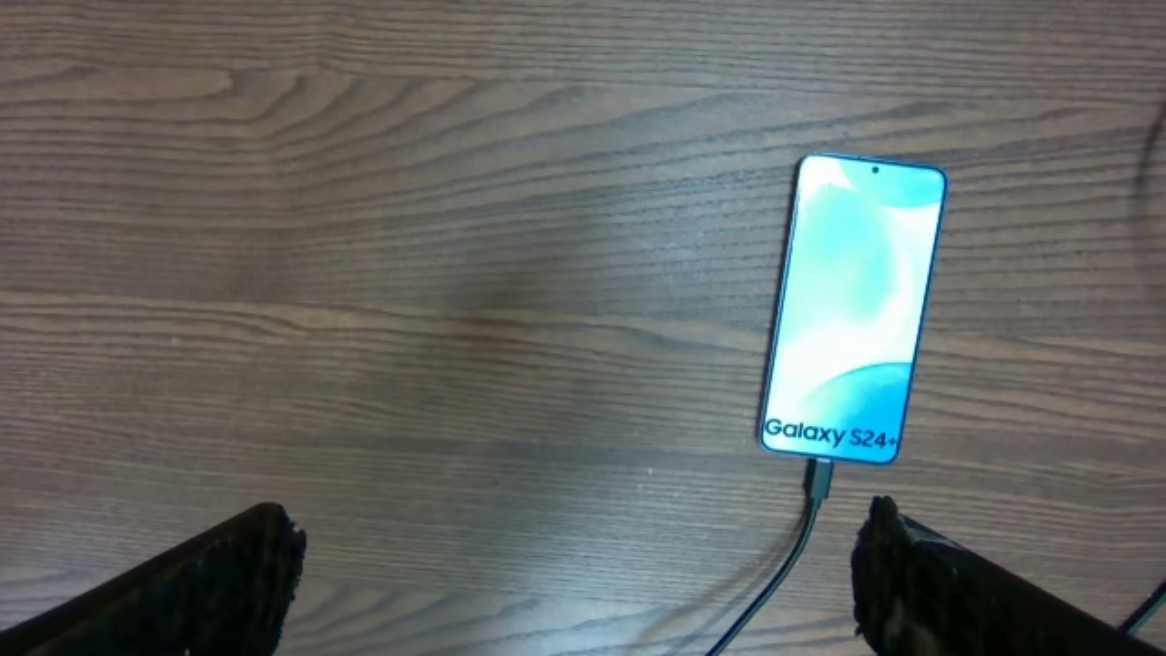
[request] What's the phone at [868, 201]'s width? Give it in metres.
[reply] Roughly 0.075m.
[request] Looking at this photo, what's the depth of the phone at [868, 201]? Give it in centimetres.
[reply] Roughly 30.2cm.
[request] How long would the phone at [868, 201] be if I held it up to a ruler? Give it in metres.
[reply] Roughly 0.157m.
